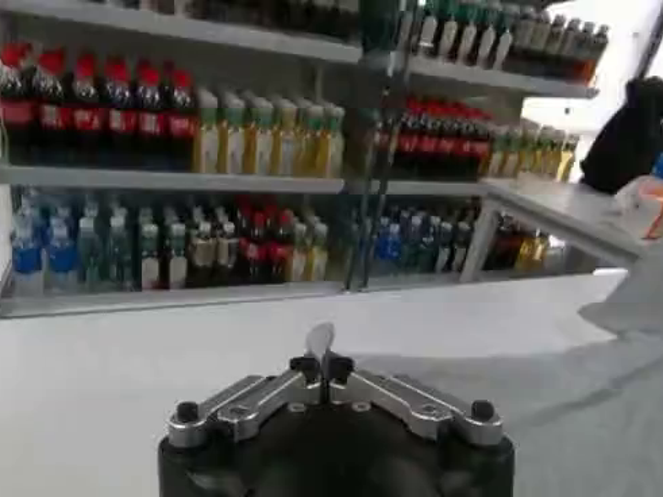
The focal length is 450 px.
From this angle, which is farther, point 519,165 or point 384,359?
point 519,165

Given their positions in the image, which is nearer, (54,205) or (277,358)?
(277,358)

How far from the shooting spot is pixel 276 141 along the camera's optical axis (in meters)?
1.22

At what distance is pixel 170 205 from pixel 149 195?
7.7cm

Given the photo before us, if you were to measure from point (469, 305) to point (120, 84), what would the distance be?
36.36 inches

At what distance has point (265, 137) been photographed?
1192 mm

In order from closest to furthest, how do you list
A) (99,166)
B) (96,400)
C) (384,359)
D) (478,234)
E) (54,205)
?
(96,400) < (384,359) < (99,166) < (54,205) < (478,234)

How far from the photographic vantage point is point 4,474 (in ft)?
0.80

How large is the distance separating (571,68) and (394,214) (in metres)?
0.81

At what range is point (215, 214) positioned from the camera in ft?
4.30

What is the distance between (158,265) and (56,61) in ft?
1.80

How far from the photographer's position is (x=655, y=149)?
1427mm

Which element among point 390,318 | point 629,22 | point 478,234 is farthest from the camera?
point 629,22

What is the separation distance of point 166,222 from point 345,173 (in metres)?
0.53

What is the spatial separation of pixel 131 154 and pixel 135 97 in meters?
0.14

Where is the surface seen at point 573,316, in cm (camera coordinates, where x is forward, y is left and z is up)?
(58.2, -30.2, -8.6)

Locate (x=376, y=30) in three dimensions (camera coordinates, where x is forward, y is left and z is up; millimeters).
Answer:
(1185, -114, 572)

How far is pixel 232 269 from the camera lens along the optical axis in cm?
128.7

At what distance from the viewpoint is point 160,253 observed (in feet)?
3.92

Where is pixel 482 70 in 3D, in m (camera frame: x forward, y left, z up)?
(1.435, -0.468, 0.554)

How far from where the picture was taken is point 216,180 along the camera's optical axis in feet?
3.77

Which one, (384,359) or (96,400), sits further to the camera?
(384,359)

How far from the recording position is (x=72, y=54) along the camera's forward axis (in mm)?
1102
